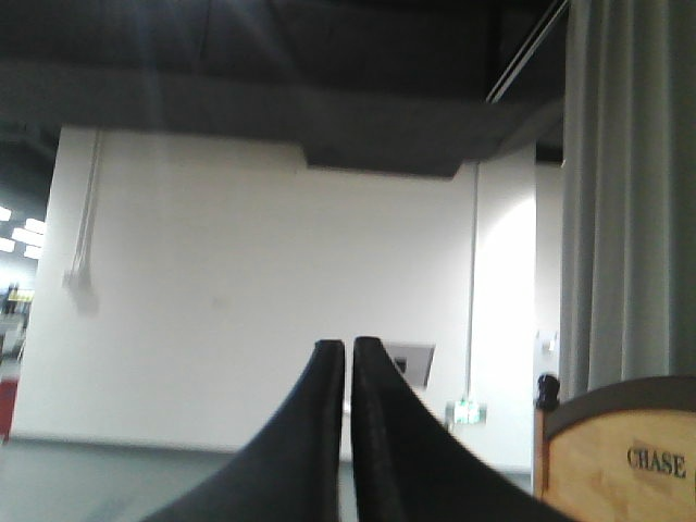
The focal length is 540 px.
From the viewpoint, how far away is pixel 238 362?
174.18 inches

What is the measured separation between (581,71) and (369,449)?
1734 mm

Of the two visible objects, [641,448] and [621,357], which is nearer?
[641,448]

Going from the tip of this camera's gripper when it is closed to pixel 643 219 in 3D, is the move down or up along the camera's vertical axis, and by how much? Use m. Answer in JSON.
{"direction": "up", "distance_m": 0.088}

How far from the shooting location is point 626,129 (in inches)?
53.20

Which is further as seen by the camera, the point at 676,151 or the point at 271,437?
the point at 676,151

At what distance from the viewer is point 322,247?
4520 millimetres

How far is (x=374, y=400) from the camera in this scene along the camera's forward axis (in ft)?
0.291

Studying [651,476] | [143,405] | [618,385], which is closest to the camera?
[651,476]

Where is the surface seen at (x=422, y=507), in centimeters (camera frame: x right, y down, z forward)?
(0.8, 2.9, 6.0)

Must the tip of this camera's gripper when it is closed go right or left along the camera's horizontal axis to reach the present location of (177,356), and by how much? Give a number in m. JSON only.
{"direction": "left", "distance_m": 1.396}

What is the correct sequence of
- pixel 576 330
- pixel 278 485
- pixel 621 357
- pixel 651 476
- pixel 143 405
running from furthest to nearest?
pixel 143 405 → pixel 576 330 → pixel 621 357 → pixel 651 476 → pixel 278 485

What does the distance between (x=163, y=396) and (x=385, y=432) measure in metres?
4.723

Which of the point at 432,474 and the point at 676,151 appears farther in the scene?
the point at 676,151

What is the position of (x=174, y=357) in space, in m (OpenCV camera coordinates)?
(-1.421, 0.930, 4.418)

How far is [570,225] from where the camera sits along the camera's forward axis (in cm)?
156.7

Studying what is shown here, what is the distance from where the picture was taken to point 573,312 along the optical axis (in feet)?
4.958

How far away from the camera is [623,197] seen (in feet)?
4.436

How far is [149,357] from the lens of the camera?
4.410 meters

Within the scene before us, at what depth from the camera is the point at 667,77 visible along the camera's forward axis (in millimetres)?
1236

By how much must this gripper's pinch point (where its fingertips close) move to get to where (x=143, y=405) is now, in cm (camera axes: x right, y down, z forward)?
(-165.9, 127.5, 425.5)

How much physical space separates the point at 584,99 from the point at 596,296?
567 mm

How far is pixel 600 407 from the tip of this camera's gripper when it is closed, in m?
1.200

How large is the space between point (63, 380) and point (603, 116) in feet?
14.459

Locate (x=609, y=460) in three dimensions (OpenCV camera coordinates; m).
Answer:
(0.529, 0.441, 1.105)

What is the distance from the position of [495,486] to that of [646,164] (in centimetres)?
142.0

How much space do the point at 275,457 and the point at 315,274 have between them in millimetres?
4443
